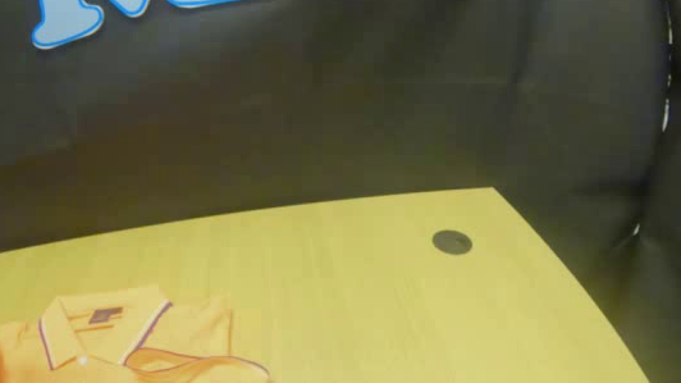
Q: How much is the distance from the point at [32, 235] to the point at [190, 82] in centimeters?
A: Approx. 40.8 cm.
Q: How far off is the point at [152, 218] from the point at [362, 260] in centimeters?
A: Approx. 34.1 cm.
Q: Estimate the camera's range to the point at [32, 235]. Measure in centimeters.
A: Approx. 56.0 cm.
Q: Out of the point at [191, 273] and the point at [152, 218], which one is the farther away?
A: The point at [152, 218].
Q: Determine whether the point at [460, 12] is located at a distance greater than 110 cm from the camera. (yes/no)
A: No.
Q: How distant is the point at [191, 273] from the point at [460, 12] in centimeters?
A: Approx. 54.2 cm.
